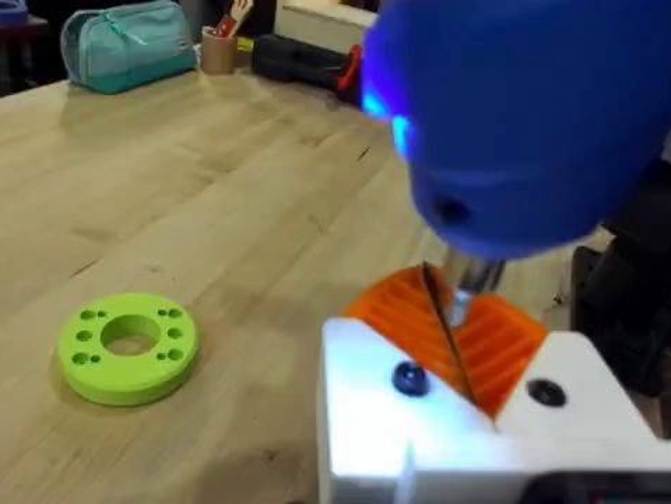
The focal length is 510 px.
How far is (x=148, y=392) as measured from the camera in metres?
0.307

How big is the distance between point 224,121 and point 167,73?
169mm

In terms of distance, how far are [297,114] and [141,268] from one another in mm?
422

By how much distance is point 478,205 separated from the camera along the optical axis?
3.13 inches

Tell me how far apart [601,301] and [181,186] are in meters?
0.418

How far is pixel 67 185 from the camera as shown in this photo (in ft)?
1.609

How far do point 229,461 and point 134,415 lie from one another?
6.6 centimetres

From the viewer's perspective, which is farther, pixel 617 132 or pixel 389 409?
pixel 389 409

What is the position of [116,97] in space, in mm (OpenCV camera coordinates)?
(-302, -213, 686)

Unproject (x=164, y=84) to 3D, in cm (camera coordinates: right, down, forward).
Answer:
(-25.8, -25.2, 75.4)

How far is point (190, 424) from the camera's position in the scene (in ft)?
1.014

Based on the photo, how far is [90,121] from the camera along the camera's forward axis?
61.2 cm

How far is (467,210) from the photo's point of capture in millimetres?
82

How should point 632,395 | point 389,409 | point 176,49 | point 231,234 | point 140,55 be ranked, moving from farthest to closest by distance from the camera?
point 176,49
point 140,55
point 231,234
point 632,395
point 389,409

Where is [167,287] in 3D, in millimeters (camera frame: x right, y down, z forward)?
(-136, 29, 403)

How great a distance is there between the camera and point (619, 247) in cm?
44.7

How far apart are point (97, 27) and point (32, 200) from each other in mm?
318

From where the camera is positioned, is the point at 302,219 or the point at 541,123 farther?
the point at 302,219

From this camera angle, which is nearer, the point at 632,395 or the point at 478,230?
the point at 478,230

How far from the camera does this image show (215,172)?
22.47 inches

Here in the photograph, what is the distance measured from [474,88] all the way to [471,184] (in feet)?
0.048

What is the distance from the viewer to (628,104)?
6.7 centimetres

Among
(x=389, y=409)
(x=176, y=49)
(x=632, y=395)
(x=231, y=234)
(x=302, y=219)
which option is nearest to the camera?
(x=389, y=409)
